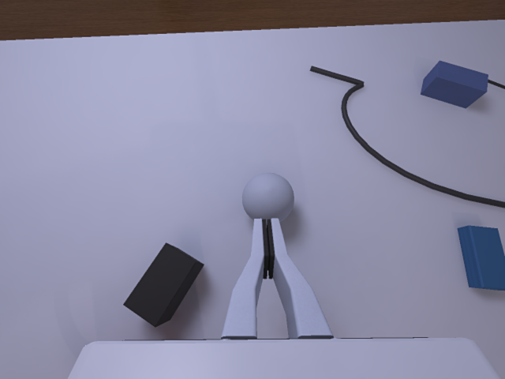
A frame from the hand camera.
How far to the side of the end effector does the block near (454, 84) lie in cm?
Roughly 19.8 cm to the right for the block near (454, 84).
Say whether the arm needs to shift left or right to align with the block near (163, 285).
Hmm, left.
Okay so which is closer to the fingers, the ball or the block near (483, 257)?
Pretty sure it's the ball.
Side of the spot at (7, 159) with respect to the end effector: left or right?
That's left.
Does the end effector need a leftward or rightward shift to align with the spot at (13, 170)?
Easy: left.
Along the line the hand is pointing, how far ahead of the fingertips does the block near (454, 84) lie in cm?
15.6 cm or so.
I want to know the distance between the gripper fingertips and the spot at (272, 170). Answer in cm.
Approximately 10.2 cm.
